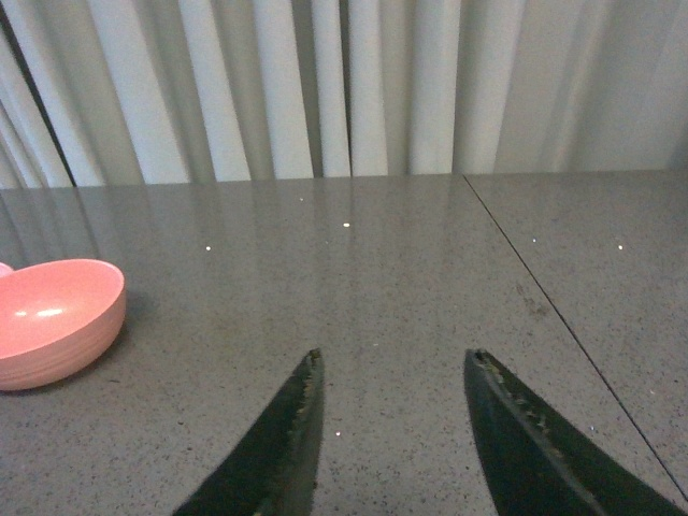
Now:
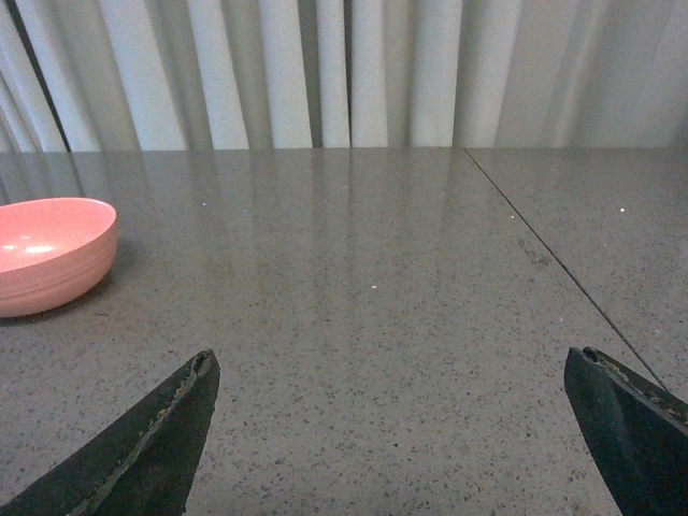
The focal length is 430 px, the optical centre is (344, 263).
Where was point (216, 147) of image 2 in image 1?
[218, 179]
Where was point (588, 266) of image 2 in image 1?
[586, 316]
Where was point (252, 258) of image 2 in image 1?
[256, 312]
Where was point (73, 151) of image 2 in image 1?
[79, 185]
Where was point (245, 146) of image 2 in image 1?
[247, 177]
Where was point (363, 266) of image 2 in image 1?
[365, 320]
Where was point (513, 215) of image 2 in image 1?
[512, 256]
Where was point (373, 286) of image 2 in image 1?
[375, 344]
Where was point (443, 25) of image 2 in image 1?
[440, 57]
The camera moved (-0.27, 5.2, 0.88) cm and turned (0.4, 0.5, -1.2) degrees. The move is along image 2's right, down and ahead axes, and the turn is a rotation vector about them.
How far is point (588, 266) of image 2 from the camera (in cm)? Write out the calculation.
In image 1: (586, 316)
Lens distortion: small
Without the rotation = (586, 316) rotated by (-0.4, -0.5, 1.2) degrees = (580, 324)
Shift in y = 324 − 266 = 58 px
Pixels from centre = 324 − 263 = 61 px
Depth = (focal length × move down − pixels from centre × move ahead) ÷ shift = (430 × 5.2 − 61 × 0.88) ÷ 58 = (2236 − 53.68) ÷ 58 = 2182.32 ÷ 58 = 37.6 cm
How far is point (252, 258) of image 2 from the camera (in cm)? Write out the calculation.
In image 1: (256, 312)
Lens distortion: small
Without the rotation = (256, 312) rotated by (-0.4, -0.5, 1.2) degrees = (251, 313)
Shift in y = 313 − 258 = 55 px
Pixels from centre = 313 − 263 = 50 px
Depth = (focal length × move down − pixels from centre × move ahead) ÷ shift = (430 × 5.2 − 50 × 0.88) ÷ 55 = (2236 − 44) ÷ 55 = 2192 ÷ 55 = 39.9 cm
